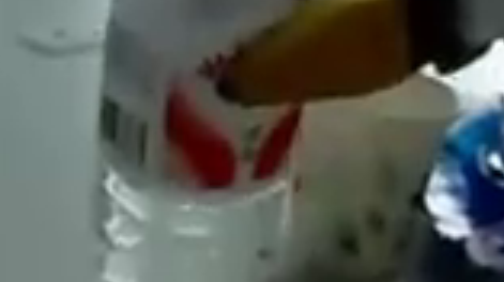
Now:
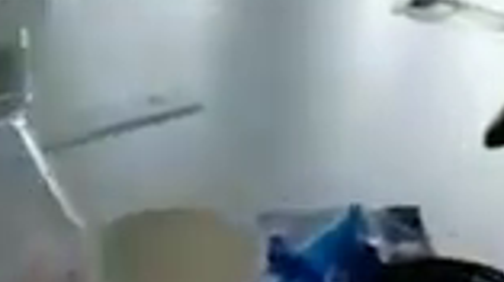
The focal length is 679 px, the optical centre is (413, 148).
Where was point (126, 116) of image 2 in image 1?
hidden
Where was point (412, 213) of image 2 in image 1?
out of view
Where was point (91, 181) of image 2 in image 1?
hidden
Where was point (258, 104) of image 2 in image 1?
hidden
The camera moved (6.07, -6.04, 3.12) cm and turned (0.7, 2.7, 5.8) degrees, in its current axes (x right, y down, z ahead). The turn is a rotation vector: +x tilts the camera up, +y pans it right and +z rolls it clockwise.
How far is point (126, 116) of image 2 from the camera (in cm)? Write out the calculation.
Match in image 1: hidden, so can't triangulate
Depth by eye ≈ 57.1 cm
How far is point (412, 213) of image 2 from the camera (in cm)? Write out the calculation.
Match in image 1: out of view, so can't triangulate
Depth by eye ≈ 43.1 cm
